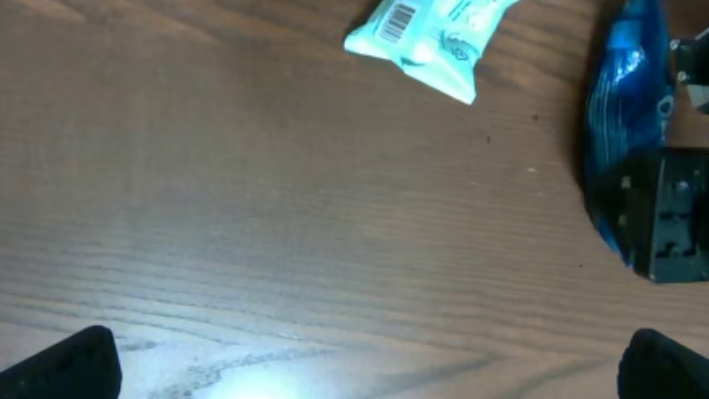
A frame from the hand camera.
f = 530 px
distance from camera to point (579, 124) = 36.3 cm
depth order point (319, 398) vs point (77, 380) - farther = point (319, 398)
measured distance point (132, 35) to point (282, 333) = 19.9 cm
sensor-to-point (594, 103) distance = 34.2 cm
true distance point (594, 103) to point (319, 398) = 26.0 cm
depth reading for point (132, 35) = 30.7 cm
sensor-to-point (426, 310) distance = 34.8 cm
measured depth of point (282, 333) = 33.1 cm
